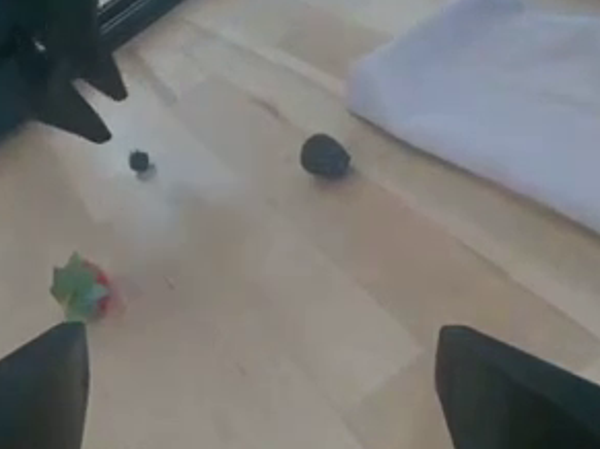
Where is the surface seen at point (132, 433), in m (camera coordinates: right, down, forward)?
(-0.081, 0.102, 0.314)

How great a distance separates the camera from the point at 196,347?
0.34m

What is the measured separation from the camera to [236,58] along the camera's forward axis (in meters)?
0.55

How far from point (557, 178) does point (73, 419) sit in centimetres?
27.3

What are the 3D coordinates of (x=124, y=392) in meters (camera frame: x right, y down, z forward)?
(-0.091, 0.087, 0.336)

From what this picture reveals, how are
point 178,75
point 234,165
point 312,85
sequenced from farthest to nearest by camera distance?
point 178,75, point 312,85, point 234,165

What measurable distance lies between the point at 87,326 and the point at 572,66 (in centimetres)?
30.0

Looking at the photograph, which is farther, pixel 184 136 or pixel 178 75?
pixel 178 75

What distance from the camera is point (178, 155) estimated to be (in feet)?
1.57

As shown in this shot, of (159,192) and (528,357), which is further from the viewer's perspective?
(159,192)

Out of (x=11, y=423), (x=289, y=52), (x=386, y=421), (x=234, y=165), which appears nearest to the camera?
(x=11, y=423)

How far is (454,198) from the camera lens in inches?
13.65

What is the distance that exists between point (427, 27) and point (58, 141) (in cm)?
33.3

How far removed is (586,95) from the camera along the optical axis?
0.35 m

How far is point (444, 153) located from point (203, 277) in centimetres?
14.5

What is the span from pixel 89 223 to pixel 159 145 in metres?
0.08

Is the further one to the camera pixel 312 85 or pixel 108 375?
pixel 312 85

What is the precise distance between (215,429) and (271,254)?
0.347 feet

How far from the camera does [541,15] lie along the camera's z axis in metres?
0.41

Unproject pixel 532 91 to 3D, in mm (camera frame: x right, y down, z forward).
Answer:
(118, -68, 367)

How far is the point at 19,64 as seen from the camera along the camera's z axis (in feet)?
1.14

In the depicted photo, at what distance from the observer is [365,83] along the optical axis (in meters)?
0.41

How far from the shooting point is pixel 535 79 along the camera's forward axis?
375 mm
